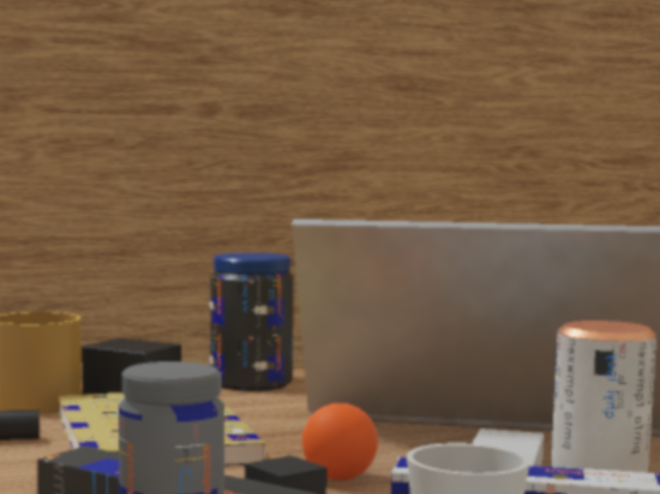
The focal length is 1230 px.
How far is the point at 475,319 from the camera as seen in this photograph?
1.03m

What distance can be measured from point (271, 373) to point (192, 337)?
10.33 inches

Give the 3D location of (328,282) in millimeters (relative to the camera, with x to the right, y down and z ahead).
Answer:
(-1, 29, 1031)

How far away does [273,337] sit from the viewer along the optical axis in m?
1.23

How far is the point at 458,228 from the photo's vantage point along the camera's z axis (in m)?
0.99

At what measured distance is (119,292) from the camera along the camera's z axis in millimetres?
1424

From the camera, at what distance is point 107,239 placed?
4.635ft

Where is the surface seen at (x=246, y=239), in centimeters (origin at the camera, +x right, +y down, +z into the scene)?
(-10.1, -0.9, 148.5)

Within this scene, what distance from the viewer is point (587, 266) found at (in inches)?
38.97

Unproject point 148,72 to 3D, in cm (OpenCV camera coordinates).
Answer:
(-20.8, -19.9, 141.8)

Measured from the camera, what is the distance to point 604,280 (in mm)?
995

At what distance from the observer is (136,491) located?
0.67 metres

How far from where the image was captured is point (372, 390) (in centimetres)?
108.9
